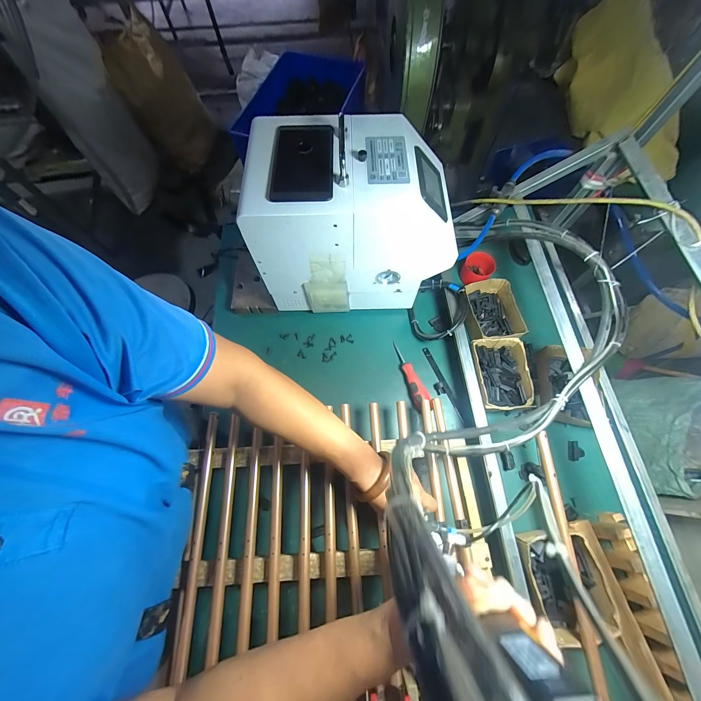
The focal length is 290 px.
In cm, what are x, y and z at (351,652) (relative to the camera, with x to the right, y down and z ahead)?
(0.1, 25.3, 24.6)

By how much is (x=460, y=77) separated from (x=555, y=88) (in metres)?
0.557

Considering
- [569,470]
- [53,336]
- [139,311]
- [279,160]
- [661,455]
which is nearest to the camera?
[53,336]

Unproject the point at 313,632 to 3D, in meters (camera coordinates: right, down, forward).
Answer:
(-0.035, 0.265, 0.277)

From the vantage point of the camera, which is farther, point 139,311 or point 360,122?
point 360,122

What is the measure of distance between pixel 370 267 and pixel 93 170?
2.547 metres

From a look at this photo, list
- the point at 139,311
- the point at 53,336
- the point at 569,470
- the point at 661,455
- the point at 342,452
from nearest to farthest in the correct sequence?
the point at 53,336
the point at 139,311
the point at 342,452
the point at 569,470
the point at 661,455

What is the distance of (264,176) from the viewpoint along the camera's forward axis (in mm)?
429

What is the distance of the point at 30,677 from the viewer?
0.572 ft

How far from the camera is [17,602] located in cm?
17.6

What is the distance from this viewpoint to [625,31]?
748 mm

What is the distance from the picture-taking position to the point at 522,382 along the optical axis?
57.4 cm

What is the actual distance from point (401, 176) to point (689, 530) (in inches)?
37.40

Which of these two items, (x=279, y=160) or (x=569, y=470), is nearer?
(x=279, y=160)

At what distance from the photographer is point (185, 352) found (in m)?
0.279

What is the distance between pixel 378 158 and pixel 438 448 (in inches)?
16.74

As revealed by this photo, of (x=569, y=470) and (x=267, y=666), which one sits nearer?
(x=267, y=666)

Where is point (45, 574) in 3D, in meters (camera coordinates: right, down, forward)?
(-0.196, 0.144, 0.190)

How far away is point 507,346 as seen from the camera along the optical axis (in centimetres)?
60.1

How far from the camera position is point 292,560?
458mm

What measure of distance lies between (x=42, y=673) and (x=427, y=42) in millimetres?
992

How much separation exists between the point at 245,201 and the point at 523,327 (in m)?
0.552

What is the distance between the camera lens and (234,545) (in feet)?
1.538
